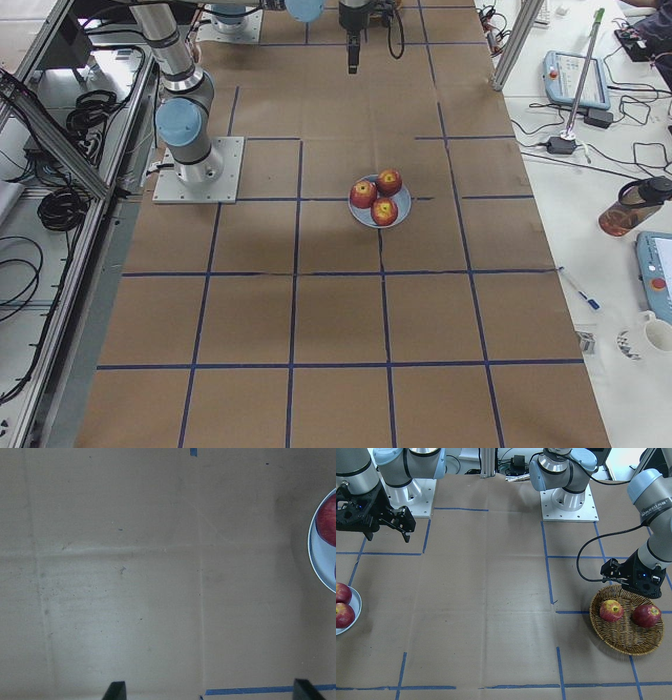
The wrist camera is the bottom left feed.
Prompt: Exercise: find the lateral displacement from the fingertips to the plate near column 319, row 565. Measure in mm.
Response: 187 millimeters right

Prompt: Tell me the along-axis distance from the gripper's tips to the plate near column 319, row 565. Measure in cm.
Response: Approximately 25.9 centimeters

